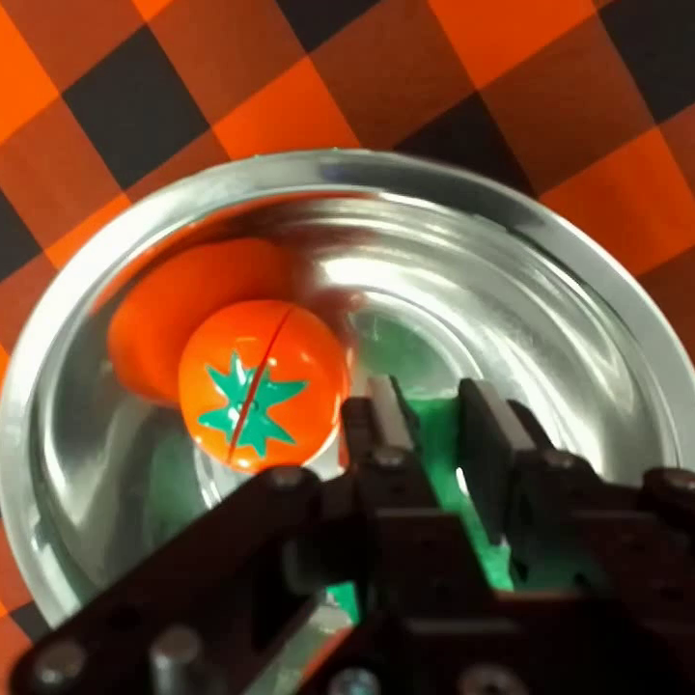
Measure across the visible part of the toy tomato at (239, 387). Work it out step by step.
Physical size ≈ 5.5 cm
Endpoints: (179, 393), (348, 377)
Apparent size = √((348 − 179)² + (393 − 377)²) = 170 px
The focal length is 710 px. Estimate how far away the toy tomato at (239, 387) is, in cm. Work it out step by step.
Depth = focal length × physical size ÷ apparent size = 710 × 5.5 ÷ 170 = 23.0 cm
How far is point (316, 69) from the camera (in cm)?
23.3
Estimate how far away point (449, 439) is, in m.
0.17
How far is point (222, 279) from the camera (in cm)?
22.2
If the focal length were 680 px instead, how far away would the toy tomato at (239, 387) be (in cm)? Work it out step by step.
Depth = focal length × physical size ÷ apparent size = 680 × 5.5 ÷ 170 = 22.0 cm
